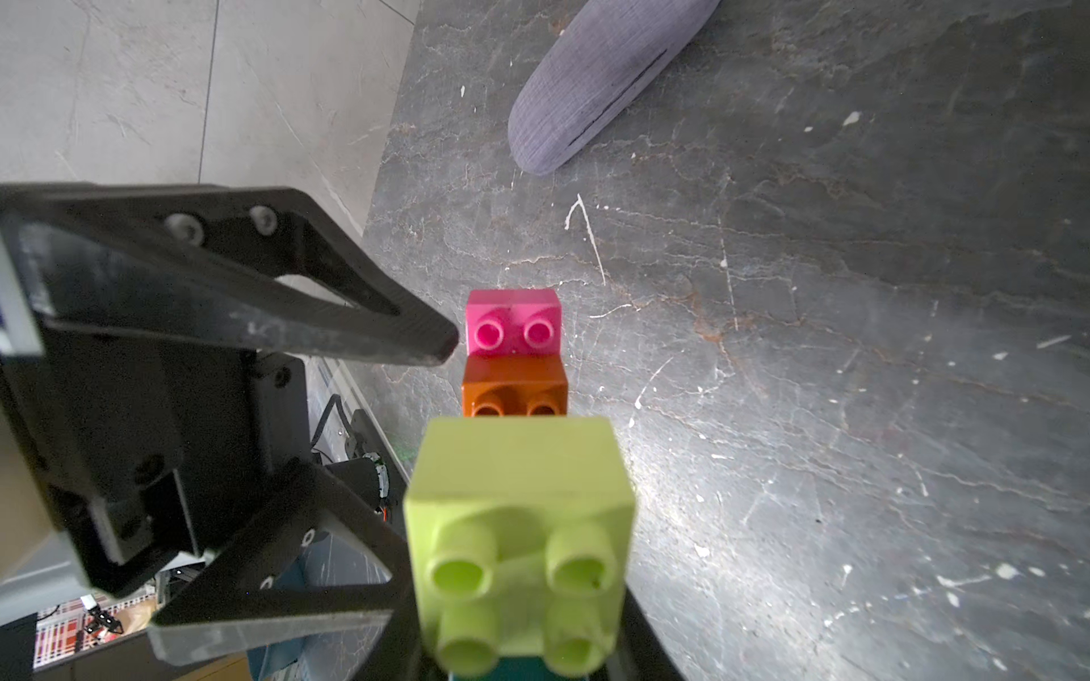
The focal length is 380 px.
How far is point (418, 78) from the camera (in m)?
0.450
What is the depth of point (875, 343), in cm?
17.1
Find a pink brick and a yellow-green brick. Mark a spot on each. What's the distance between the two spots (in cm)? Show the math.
Pink brick: pixel (512, 320), depth ≈ 12.2 cm
Yellow-green brick: pixel (520, 500), depth ≈ 6.0 cm
Gap in the image plane ≈ 3.0 cm
Depth gap = 12.2 − 6.0 = 6.2 cm
Total distance = √(gap in the image plane² + depth gap²) = √(3.0² + 6.2²) = 6.9 cm
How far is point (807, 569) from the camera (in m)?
0.186
